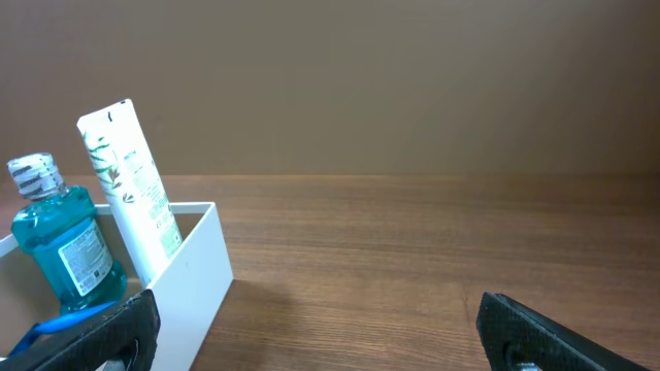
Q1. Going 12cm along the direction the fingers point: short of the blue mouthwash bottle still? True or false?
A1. True.

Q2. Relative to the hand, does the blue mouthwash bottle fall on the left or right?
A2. Left.

